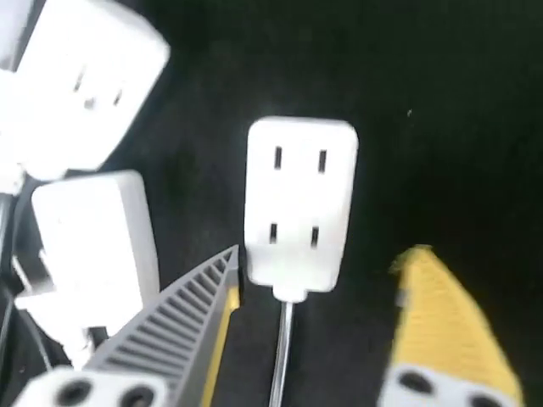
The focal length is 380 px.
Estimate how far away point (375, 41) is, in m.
0.127
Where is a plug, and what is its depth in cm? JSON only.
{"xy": [95, 58], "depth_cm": 12.0}
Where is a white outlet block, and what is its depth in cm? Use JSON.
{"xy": [300, 158], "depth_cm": 11.9}
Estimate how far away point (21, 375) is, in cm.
17.8
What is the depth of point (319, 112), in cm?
13.5
